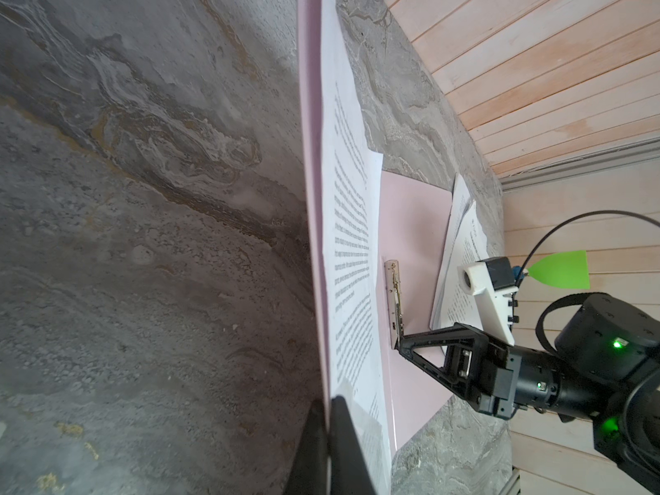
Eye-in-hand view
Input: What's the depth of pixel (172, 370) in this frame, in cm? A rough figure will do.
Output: ~16 centimetres
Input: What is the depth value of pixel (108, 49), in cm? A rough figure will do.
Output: ~15 centimetres
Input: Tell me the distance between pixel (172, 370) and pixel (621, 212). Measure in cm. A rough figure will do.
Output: ~97 centimetres
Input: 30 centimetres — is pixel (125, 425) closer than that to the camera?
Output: Yep
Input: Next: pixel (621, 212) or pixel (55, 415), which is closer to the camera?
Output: Pixel (55, 415)
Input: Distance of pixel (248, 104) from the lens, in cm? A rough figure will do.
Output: ~21 centimetres
